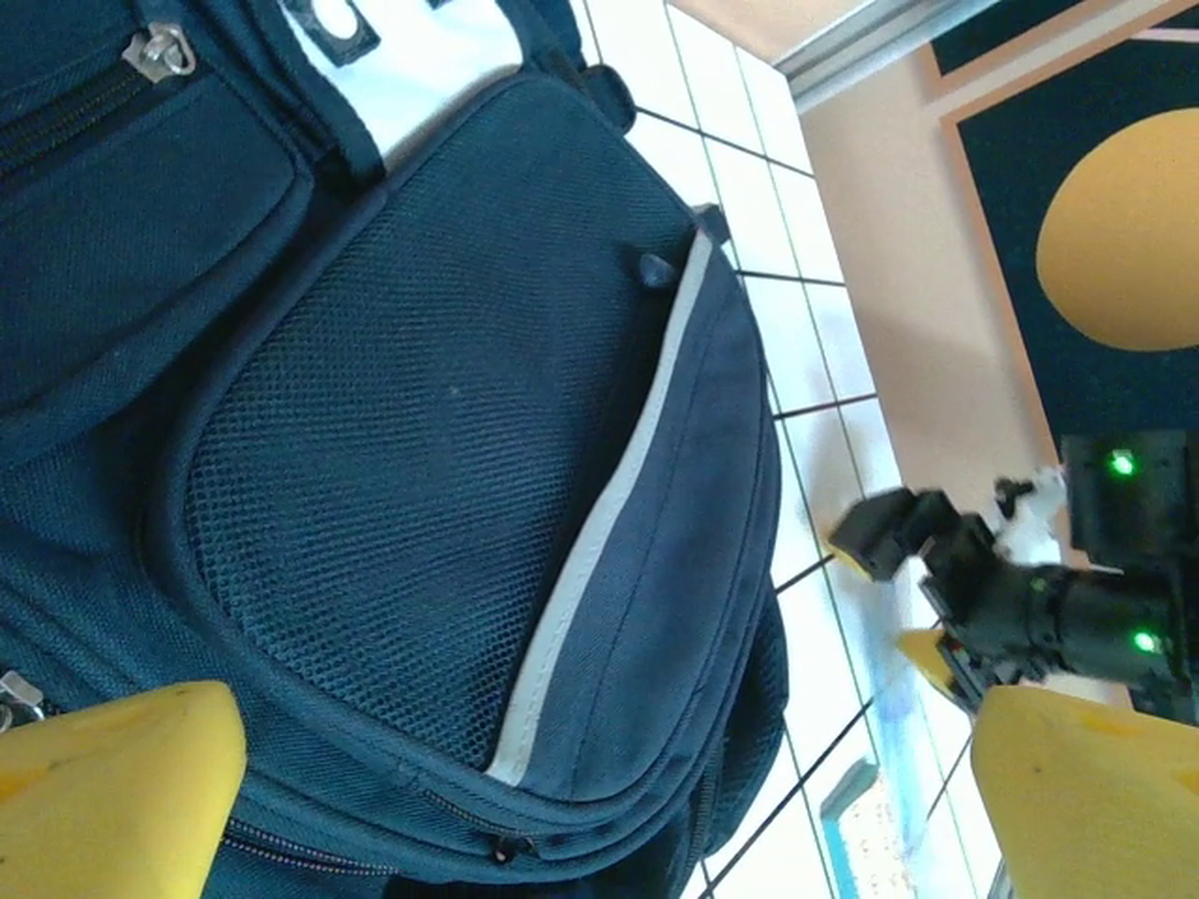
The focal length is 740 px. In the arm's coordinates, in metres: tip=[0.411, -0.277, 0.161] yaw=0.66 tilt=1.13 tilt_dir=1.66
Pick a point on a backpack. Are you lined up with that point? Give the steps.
Backpack: pixel (388, 441)
Spot straight below the gripper: (297, 737)
Error right in the image ≈ 0.013 m
Error up in the image ≈ 0.067 m
Image right, in the arm's axes = (cos(yaw), sin(yaw)) = (cos(0.66), sin(0.66)) = (0.790, 0.613)
Image up, in the arm's axes = (-sin(yaw), cos(yaw)) = (-0.613, 0.790)
Move = error right · image right + error up · image up = 0.013 · (0.790, 0.613) + 0.067 · (-0.613, 0.790) = (-0.031, 0.061) m
Goal = tip + move = (0.411, -0.277) + (-0.031, 0.061) = (0.380, -0.216) m
Length of the move = √((-0.031)² + 0.061²) = 0.068 m
Lined up (within 0.02 m)? 0.068 ≥ 0.02, so no
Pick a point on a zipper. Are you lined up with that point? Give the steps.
Zipper: pixel (160, 55)
Spot straight below the gripper: (297, 737)
Error right in the image ≈ -0.053 m
Error up in the image ≈ 0.142 m
Image right, in the arm's axes = (cos(yaw), sin(yaw)) = (cos(0.66), sin(0.66)) = (0.790, 0.613)
Image up, in the arm's axes = (-sin(yaw), cos(yaw)) = (-0.613, 0.790)
Move = error right · image right + error up · image up = -0.053 · (0.790, 0.613) + 0.142 · (-0.613, 0.790) = (-0.129, 0.080) m
Goal = tip + move = (0.411, -0.277) + (-0.129, 0.080) = (0.282, -0.197) m
Length of the move = √((-0.129)² + 0.080²) = 0.152 m
Lined up (within 0.02 m)? 0.152 ≥ 0.02, so no
